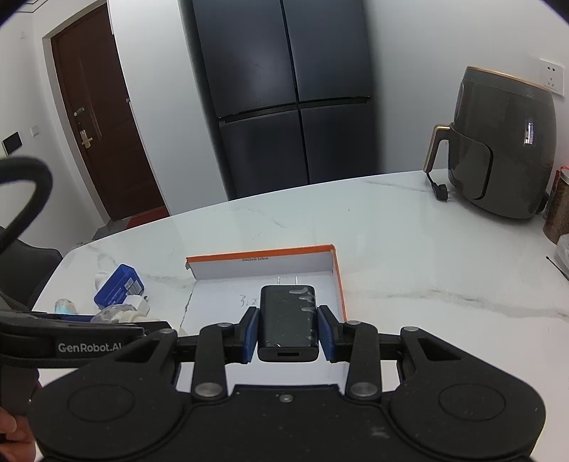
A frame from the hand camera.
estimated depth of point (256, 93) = 1104 millimetres
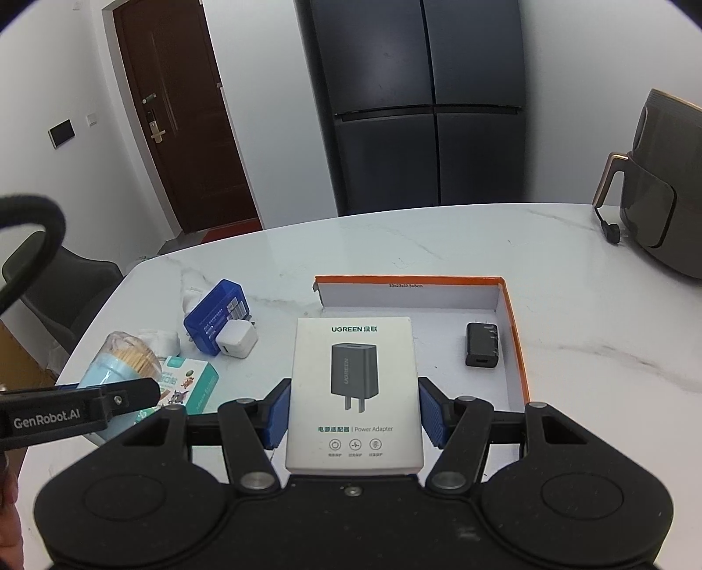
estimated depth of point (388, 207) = 1397 millimetres
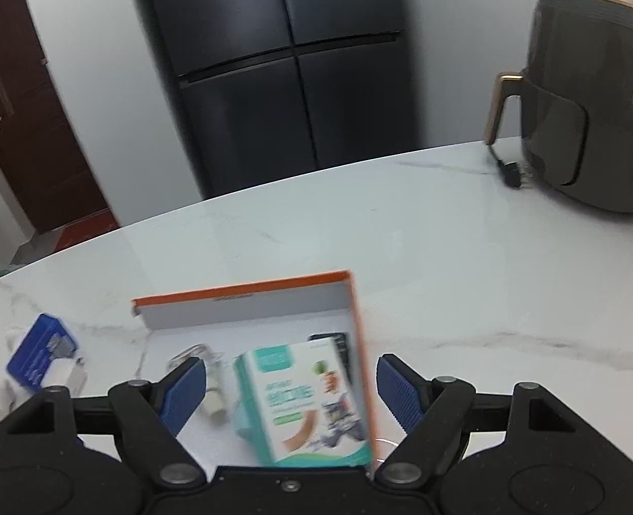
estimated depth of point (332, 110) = 1297 millimetres
